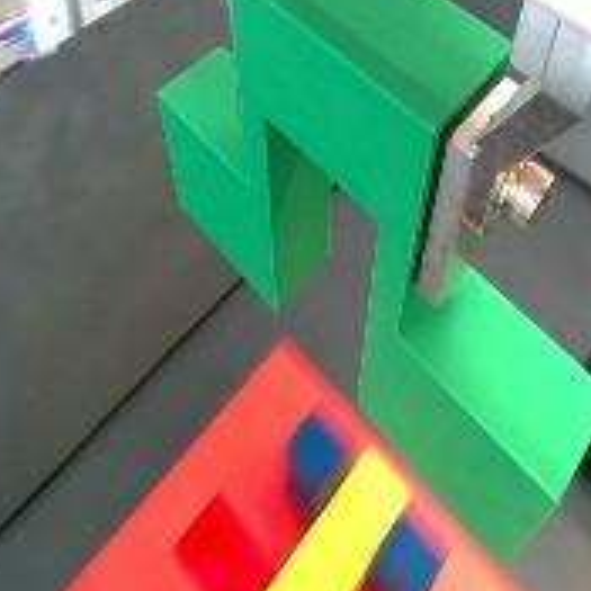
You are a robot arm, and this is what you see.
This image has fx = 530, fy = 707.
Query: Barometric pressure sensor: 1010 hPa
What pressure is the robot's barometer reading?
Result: 1010 hPa
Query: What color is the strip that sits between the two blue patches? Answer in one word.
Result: Yellow
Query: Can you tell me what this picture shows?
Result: A metal gripper jaw with a screw holds a bright green angular block above a red piece with blue and yellow parts, over a dark surface.
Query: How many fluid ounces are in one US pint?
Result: 16 fluid ounces
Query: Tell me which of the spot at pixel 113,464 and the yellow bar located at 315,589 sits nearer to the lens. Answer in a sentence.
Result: Checking the spot at pixel 113,464 against the yellow bar located at 315,589, the one with less depth is the yellow bar located at 315,589.
